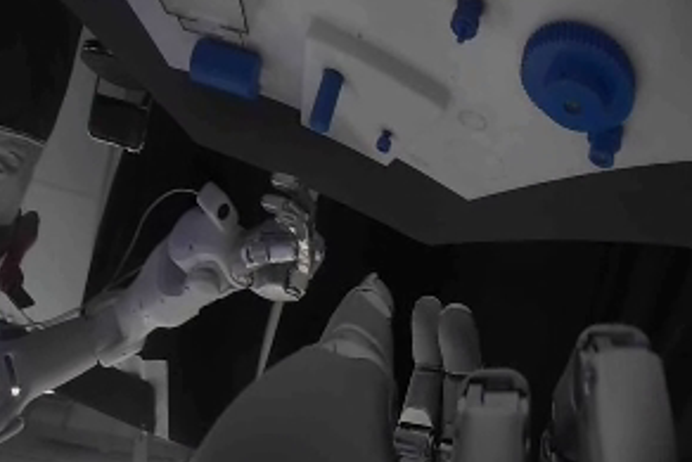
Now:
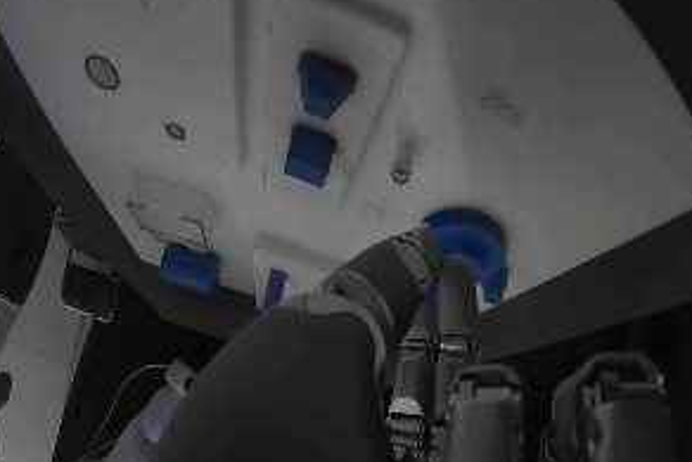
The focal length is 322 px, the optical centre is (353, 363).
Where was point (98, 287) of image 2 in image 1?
[127, 117]
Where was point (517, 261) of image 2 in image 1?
[638, 125]
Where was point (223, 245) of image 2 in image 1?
[268, 36]
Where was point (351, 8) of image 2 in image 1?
out of view
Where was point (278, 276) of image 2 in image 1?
[333, 77]
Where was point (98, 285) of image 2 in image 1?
[127, 115]
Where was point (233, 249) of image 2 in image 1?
[279, 45]
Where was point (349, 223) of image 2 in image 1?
[437, 16]
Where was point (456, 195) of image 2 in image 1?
[590, 8]
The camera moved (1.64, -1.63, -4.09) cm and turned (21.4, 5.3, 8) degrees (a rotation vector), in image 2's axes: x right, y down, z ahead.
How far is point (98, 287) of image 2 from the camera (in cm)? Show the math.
Match in image 1: (127, 117)
Lens distortion: too large to triangulate
Depth ≈ 127.2 cm
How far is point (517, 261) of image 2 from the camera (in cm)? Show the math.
Match in image 1: (638, 125)
Lens distortion: too large to triangulate
Depth ≈ 21.3 cm
